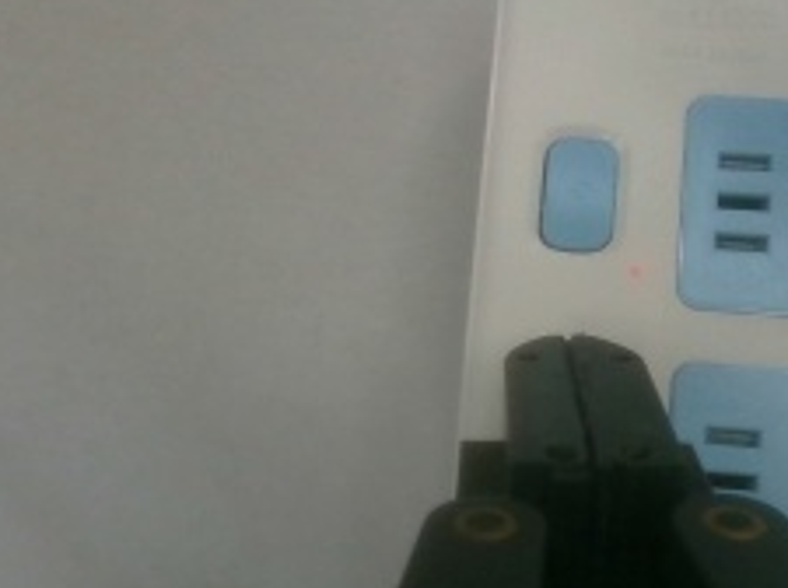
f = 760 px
Input: From where this photo was taken, how far away is the power strip at [709, 222]? Reply in plain English.
Output: 4.5 inches, roughly.
Input: How broad is the blue switch at [579, 180]? Reply in plain English.
Output: It measures about 0.4 inches.
Input: Next: overall length of the blue switch at [579, 180]. Reply in plain English.
Output: Somewhere around 0.7 inches.
